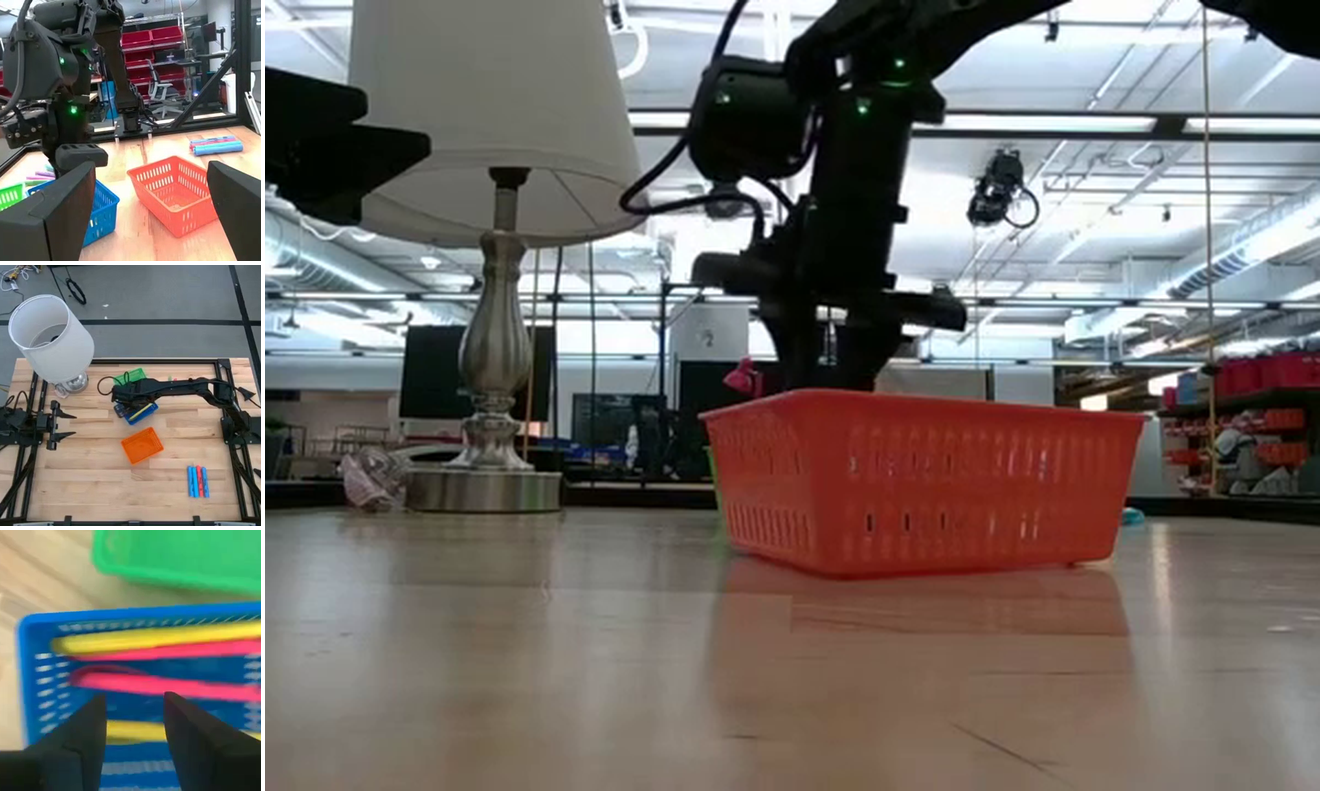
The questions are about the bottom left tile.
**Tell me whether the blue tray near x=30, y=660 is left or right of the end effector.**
left

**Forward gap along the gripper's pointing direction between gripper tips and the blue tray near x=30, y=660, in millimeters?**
Around 17 millimeters to go.

